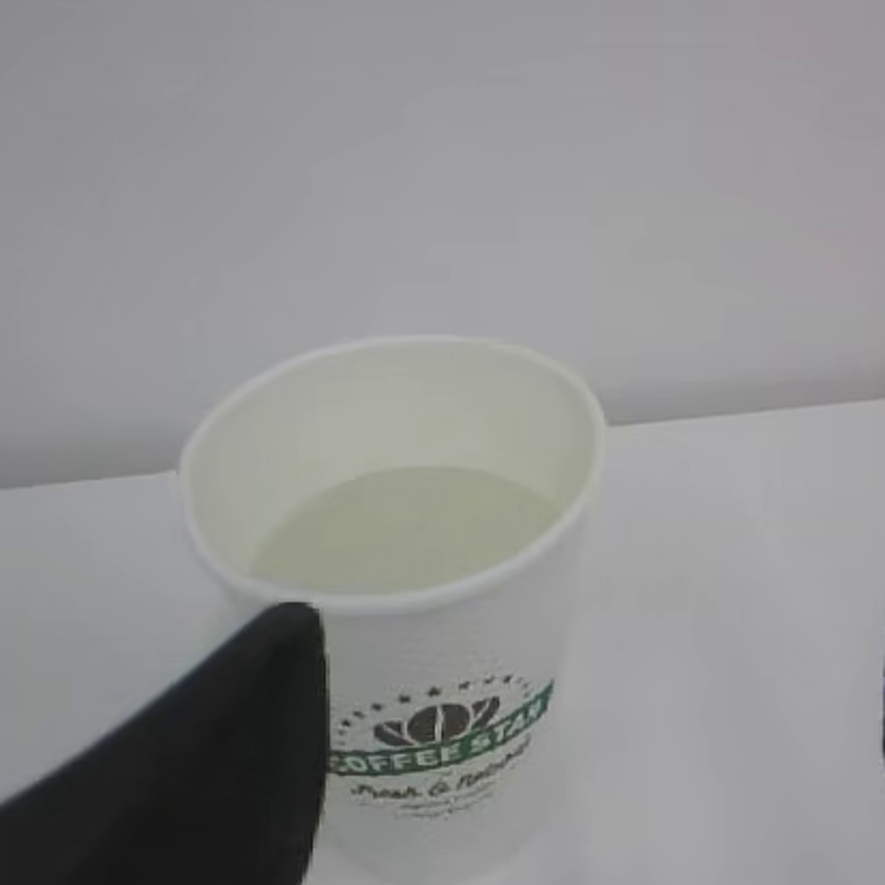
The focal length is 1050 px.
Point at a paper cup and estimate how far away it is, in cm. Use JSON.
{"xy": [442, 671], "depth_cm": 20.4}
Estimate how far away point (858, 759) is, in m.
0.299
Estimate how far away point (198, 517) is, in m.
0.204
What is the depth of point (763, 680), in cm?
32.1
